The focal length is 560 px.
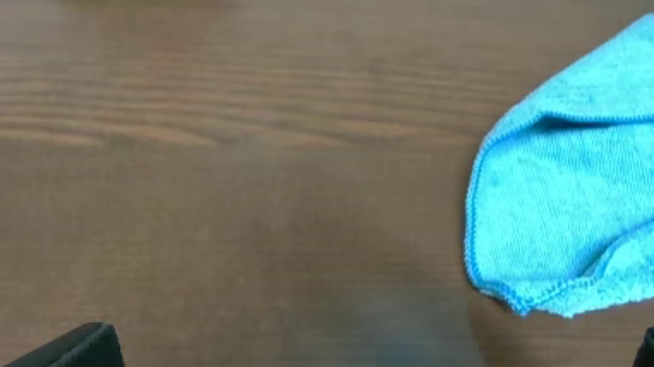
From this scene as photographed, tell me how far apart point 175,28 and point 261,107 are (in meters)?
0.104

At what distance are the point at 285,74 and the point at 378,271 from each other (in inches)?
6.23

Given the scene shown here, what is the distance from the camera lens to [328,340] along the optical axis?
24.4cm

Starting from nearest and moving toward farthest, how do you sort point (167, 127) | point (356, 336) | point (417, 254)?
point (356, 336)
point (417, 254)
point (167, 127)

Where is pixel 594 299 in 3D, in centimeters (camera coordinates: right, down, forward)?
(12.7, 5.5, 25.6)

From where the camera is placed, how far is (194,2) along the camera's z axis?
0.418 meters

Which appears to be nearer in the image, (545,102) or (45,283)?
(45,283)

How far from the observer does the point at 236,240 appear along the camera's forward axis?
0.909 feet

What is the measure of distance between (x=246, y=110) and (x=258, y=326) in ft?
0.467

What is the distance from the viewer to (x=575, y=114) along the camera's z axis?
1.102 feet

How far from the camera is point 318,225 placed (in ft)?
0.933

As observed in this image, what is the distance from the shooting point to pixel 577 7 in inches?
17.24

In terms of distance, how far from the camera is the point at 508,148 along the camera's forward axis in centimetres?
32.3

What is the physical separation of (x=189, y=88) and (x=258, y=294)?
0.505 feet

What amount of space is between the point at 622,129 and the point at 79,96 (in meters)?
0.334

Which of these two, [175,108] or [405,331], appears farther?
[175,108]

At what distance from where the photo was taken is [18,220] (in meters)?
0.282

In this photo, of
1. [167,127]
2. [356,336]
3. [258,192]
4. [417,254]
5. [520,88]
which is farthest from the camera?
[520,88]

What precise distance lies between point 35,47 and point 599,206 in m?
0.363

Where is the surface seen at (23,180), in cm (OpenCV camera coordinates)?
(-15.5, -0.2, 29.9)

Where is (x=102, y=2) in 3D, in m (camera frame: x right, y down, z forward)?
(-0.164, -0.133, 0.414)

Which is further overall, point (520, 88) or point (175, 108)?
point (520, 88)

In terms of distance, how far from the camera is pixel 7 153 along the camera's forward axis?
0.311m
